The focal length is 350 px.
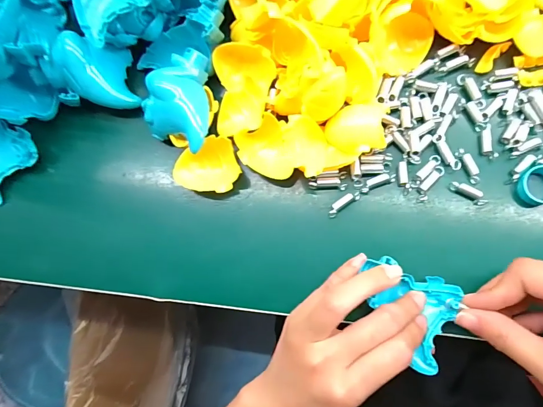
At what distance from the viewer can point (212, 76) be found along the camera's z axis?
276mm

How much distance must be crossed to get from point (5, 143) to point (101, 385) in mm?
485

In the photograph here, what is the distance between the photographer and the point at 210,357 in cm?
81.1

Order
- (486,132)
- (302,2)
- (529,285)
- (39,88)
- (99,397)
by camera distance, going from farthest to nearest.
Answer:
(99,397) → (39,88) → (302,2) → (486,132) → (529,285)

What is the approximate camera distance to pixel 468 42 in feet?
0.797

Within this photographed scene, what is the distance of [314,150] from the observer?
0.255 meters

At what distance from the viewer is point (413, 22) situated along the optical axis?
251mm

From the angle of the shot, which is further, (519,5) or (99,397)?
(99,397)

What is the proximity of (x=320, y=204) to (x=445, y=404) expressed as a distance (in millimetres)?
239

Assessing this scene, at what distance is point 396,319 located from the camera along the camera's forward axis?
0.189 metres

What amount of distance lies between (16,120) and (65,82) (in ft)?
0.146

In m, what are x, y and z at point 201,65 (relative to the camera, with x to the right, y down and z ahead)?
(-0.046, -0.096, 0.270)

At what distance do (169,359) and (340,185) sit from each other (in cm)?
61.7

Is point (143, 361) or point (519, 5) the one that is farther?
point (143, 361)

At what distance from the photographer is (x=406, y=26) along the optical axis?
0.252m

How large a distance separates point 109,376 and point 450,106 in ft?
2.216

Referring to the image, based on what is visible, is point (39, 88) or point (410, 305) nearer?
point (410, 305)

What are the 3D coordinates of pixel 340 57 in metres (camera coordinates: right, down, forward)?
(0.052, -0.103, 0.254)

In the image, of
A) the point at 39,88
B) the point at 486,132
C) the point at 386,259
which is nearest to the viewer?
the point at 386,259

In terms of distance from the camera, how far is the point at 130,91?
29.5cm

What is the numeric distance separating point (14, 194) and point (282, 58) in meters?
0.234

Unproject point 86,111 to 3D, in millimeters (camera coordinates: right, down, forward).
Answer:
(-143, -71, 316)

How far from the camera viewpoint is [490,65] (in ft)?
0.783
